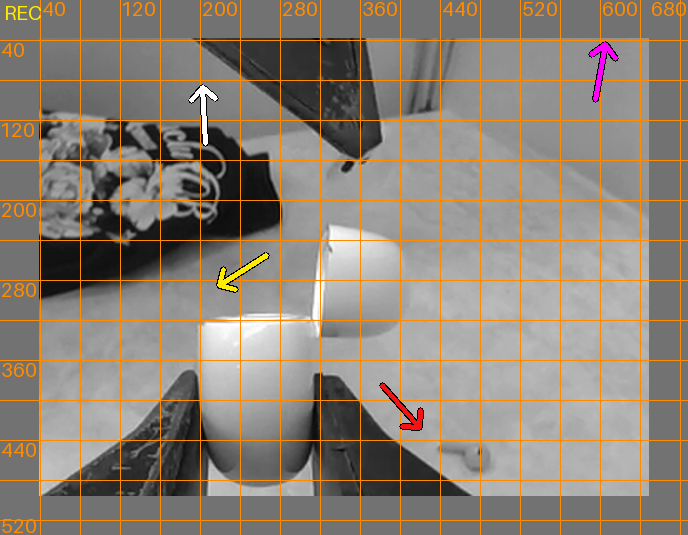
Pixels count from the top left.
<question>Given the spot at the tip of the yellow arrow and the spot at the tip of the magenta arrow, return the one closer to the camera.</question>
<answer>The spot at the tip of the yellow arrow.</answer>
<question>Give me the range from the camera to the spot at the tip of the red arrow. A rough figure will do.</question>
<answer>Approximately 461 mm.</answer>
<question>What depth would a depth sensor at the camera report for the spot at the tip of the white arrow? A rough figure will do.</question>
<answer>Approximately 775 mm.</answer>
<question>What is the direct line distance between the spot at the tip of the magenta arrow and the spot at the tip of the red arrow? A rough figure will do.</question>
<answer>Approximately 469 mm.</answer>
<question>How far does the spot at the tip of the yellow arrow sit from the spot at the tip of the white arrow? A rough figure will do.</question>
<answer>Approximately 309 mm.</answer>
